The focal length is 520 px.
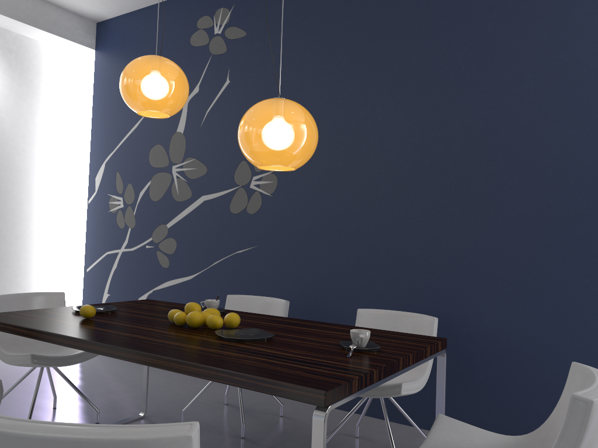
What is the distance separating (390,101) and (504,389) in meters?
2.04

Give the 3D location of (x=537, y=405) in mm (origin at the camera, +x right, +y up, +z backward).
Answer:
(1407, -1069, -3055)

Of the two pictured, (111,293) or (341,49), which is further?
(111,293)

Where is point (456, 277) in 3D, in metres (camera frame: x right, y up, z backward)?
(1.02, -0.35, -3.35)

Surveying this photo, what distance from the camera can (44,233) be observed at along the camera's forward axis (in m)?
5.43

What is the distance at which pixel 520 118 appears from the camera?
10.5 feet

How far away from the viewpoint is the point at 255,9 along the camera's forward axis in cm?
439

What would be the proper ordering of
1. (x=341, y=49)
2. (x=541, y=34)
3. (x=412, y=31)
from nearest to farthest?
(x=541, y=34) < (x=412, y=31) < (x=341, y=49)

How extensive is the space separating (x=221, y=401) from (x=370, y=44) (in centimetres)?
285

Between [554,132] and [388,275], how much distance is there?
1.37 m

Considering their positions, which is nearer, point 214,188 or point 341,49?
point 341,49

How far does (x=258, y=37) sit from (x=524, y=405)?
11.1ft

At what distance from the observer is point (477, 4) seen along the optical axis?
337cm

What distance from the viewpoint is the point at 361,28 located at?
151 inches

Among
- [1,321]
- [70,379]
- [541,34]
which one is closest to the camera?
[1,321]

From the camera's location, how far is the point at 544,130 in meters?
3.11

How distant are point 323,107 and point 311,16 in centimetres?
76

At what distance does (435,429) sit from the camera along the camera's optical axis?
6.61ft

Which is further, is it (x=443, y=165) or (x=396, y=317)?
(x=443, y=165)

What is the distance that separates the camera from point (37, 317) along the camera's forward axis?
8.45 ft

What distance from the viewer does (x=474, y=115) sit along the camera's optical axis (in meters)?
3.34

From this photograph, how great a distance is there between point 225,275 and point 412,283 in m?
1.66

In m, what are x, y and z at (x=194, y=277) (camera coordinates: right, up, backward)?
(-0.93, -0.48, -4.61)
